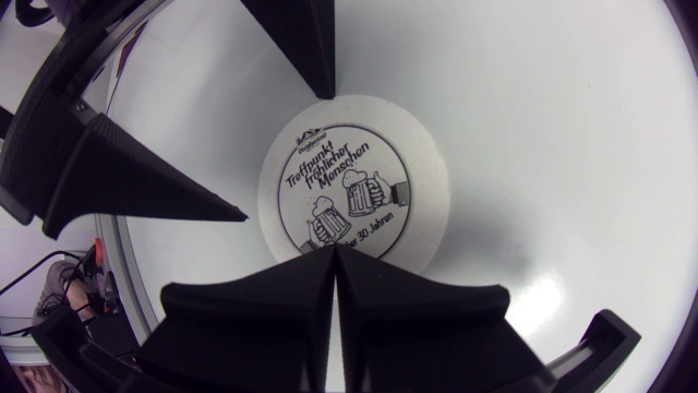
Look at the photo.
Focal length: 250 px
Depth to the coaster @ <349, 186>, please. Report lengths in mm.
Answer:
139 mm.
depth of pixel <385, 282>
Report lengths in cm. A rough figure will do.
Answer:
7 cm.
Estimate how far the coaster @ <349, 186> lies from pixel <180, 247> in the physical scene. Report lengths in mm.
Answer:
155 mm.
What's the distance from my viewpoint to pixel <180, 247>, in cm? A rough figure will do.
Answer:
17 cm.
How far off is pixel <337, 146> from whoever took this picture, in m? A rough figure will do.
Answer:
0.14 m.
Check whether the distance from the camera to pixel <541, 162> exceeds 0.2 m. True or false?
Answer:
False.
